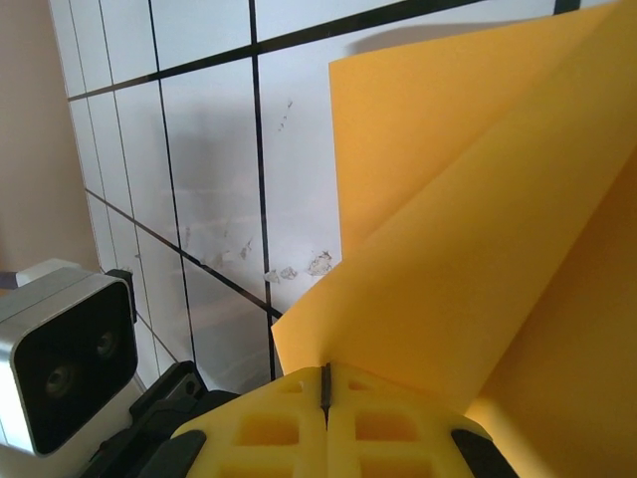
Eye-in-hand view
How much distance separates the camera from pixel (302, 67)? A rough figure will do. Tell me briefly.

12cm, roughly.

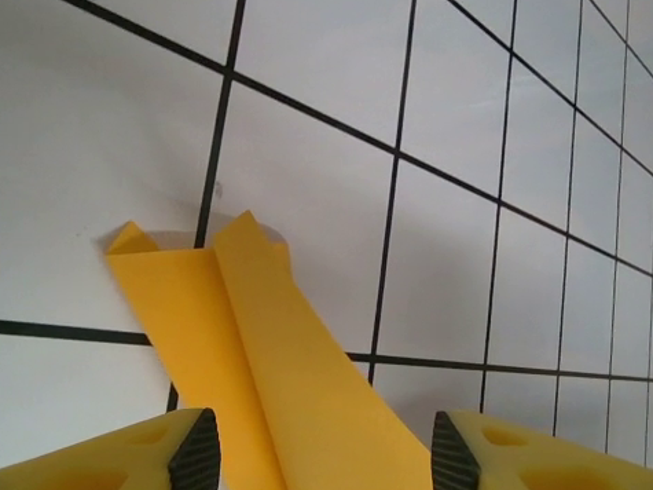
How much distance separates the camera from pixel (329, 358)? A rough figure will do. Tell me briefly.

17cm, roughly.

